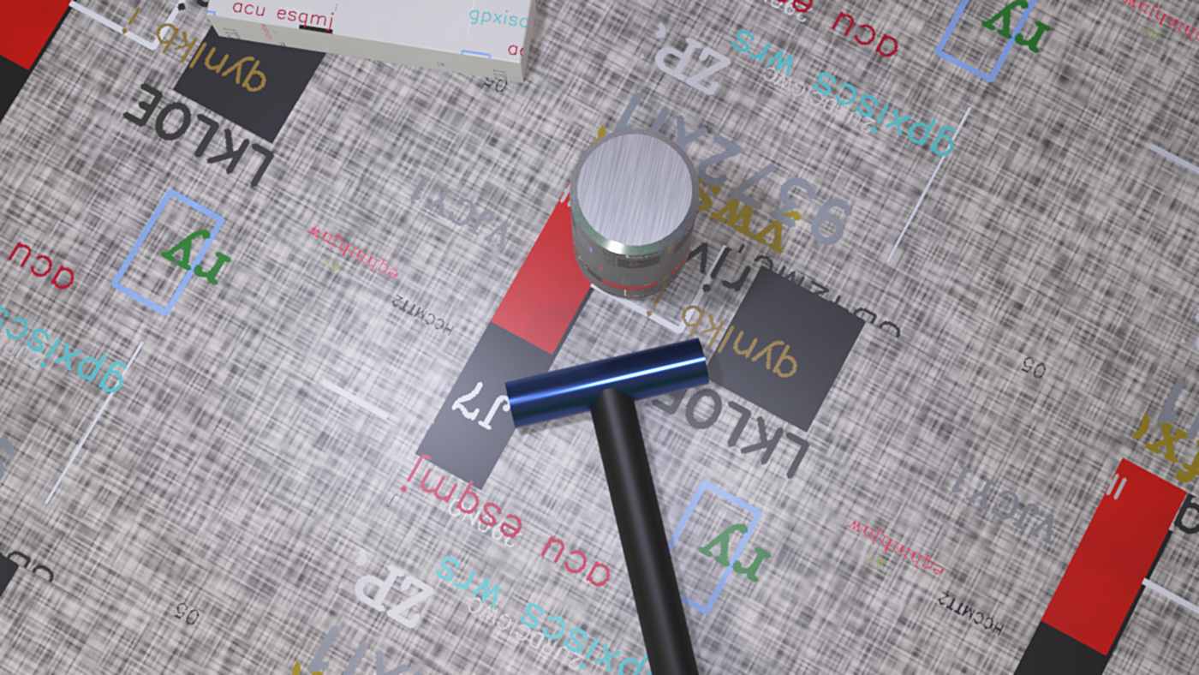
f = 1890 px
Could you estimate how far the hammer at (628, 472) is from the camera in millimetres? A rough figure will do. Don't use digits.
One thousand twenty-four millimetres
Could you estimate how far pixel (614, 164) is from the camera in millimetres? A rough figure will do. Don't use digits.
Nine hundred fifty-four millimetres
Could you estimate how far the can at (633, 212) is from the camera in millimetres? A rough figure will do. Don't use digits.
Nine hundred fifty millimetres
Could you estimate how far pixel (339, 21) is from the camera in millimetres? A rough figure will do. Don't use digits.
One thousand fifty-six millimetres
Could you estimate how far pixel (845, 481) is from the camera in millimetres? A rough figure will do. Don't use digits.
One thousand forty-nine millimetres
